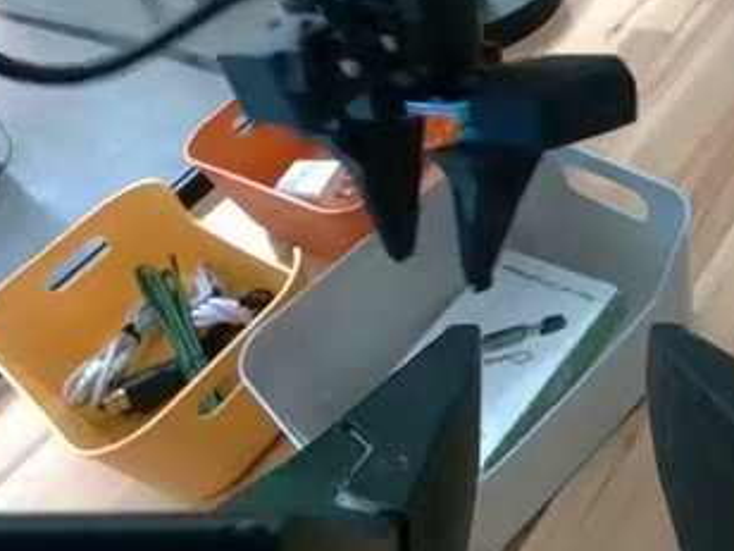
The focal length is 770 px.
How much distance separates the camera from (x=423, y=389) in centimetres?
8.4

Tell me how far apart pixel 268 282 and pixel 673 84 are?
12.40 inches

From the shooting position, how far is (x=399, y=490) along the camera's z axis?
0.06 m

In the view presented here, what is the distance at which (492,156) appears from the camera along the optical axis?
31.3 cm

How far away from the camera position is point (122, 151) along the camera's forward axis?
2.75m

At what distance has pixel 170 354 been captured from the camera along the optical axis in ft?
1.64

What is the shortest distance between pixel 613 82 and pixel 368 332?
0.20m

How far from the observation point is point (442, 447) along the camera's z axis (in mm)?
77

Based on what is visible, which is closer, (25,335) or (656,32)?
(25,335)

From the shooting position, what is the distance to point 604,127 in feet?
0.90

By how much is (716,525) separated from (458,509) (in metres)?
0.03

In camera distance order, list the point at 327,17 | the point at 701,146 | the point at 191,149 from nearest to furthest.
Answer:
the point at 327,17 → the point at 701,146 → the point at 191,149

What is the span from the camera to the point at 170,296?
0.51 m

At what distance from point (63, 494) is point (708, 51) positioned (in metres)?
0.52

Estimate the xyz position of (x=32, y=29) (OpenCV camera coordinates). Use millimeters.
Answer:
(-1464, -1101, 3685)

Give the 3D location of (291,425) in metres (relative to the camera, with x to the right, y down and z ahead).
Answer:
(-0.033, 0.070, 0.379)

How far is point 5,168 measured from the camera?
2975mm

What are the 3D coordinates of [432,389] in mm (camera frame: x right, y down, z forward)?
(7, 12, 84)

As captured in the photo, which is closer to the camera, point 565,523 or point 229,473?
point 565,523

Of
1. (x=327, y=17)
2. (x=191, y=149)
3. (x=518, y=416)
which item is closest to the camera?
(x=327, y=17)

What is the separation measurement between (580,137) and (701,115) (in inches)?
10.69

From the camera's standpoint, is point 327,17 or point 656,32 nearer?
point 327,17

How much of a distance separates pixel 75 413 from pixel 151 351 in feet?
0.19
